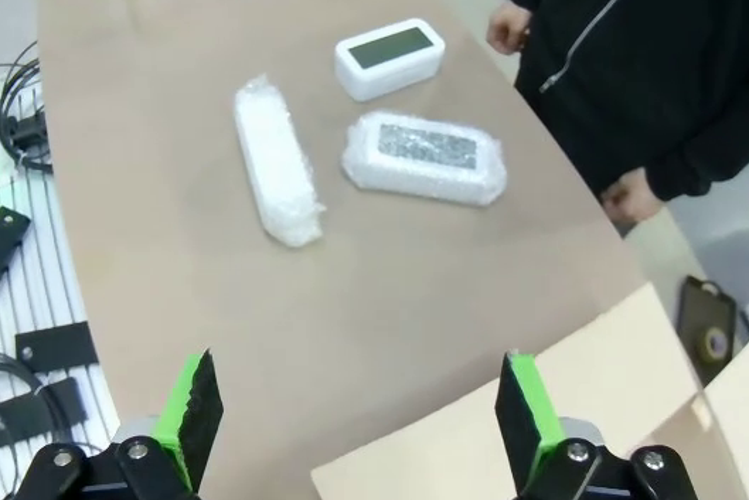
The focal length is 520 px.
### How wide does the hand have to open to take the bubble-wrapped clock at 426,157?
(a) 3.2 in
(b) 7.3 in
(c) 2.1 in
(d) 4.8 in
a

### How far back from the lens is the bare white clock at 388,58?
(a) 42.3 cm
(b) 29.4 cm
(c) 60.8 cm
c

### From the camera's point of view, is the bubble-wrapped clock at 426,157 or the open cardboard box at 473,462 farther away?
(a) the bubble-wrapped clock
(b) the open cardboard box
a

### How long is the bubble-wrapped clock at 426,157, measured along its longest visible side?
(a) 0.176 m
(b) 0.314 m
a

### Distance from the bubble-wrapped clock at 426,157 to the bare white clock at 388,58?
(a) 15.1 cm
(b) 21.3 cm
a

